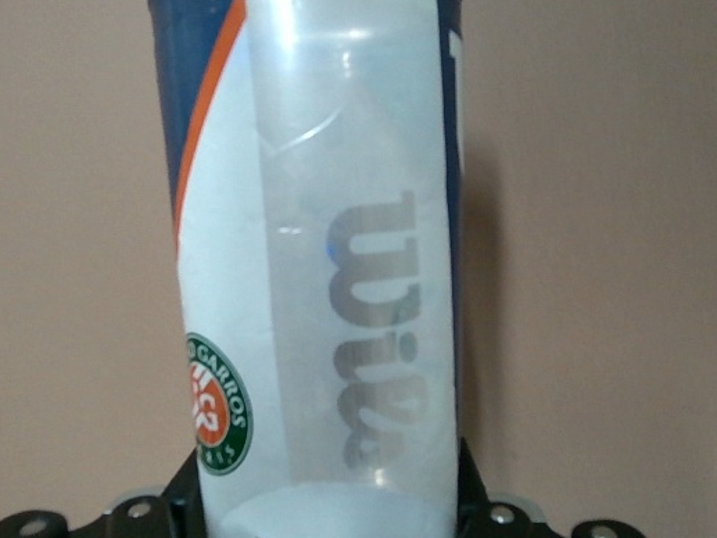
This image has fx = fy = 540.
the point at x=136, y=131 camera depth ... 9.4 in.
distance from camera to the point at x=219, y=512 ... 4.7 in.
depth of the point at x=530, y=251 ... 8.5 in.
d(the point at x=136, y=131, the point at x=530, y=251) ... 7.0 in.
camera-nearest of the point at x=634, y=332 and the point at x=420, y=280 ... The point at x=420, y=280.
distance camera to the point at x=15, y=275 ... 9.8 in.
Euclidean distance the point at x=15, y=275 to the point at x=634, y=332 ... 10.7 in.
the point at x=133, y=472 z-depth ... 9.6 in.
